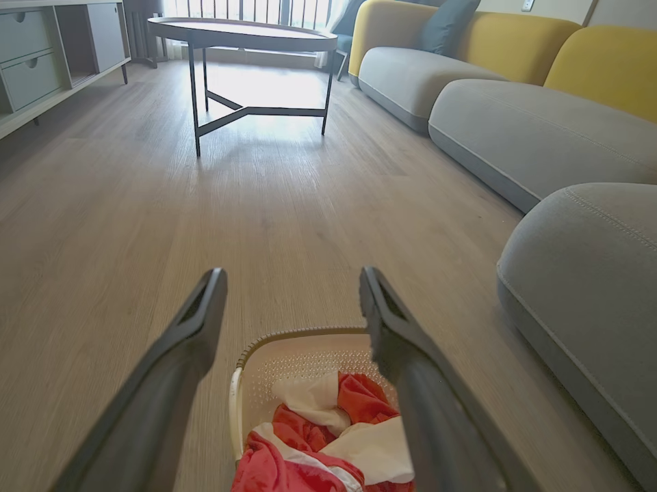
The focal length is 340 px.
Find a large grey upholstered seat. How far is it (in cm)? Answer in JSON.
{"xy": [621, 267], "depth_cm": 48.8}
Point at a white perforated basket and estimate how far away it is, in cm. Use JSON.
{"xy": [301, 354], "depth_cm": 51.8}
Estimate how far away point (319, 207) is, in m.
1.128
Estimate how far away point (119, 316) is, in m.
0.691
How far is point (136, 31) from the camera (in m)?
2.728
